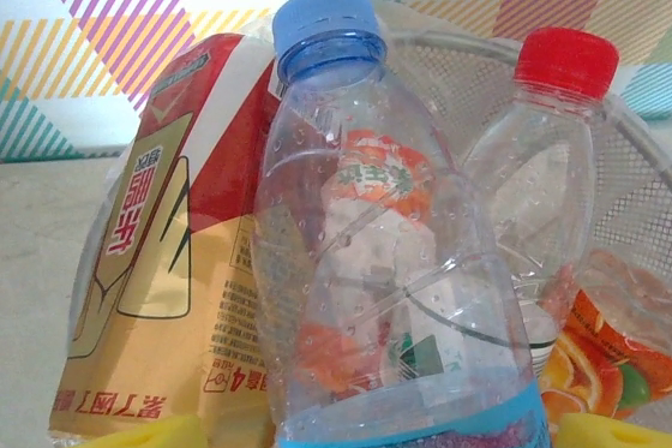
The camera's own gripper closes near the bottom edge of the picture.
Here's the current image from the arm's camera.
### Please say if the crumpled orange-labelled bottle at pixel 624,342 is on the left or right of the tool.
Right.

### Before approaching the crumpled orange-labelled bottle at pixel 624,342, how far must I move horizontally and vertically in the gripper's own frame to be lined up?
Move 94 millimeters right and 34 millimeters down.

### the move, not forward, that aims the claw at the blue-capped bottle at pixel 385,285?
1 millimeter right and 17 millimeters up.

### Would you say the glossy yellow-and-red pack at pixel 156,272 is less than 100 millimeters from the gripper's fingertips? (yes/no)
Yes.

